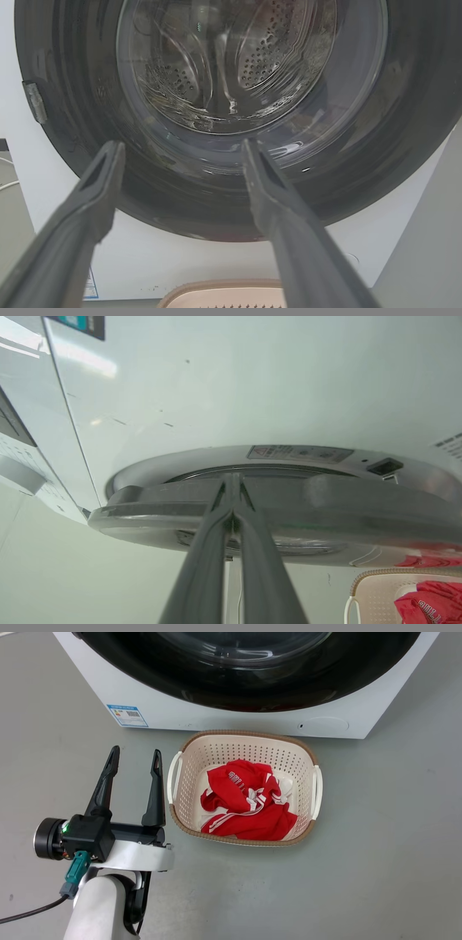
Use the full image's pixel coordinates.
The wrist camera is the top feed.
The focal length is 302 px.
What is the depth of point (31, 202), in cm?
44.1
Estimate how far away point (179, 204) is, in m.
0.411
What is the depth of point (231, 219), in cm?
42.1
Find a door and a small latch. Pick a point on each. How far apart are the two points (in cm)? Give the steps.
Door: at (437, 40), depth ≈ 30.4 cm
Small latch: at (35, 102), depth ≈ 32.5 cm
Offset across the image ≈ 42.9 cm
Depth offset = 32.5 - 30.4 = 2.1 cm
Total distance = sqrt(offset across the image^2 + depth offset^2) = sqrt(42.9^2 + 2.1^2) = 43.0 cm
